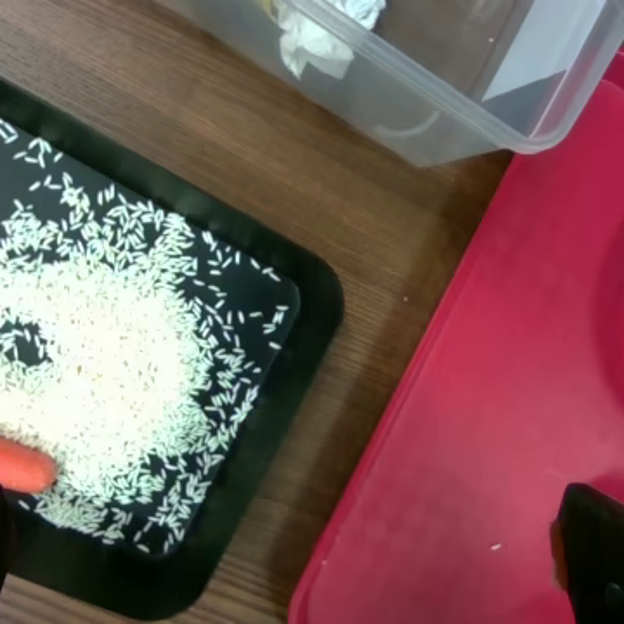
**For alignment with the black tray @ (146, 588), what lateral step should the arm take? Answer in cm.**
7.1cm to the left

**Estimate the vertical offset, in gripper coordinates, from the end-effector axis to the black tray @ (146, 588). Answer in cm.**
17.8cm down

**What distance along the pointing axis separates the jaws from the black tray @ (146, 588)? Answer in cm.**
12.3cm

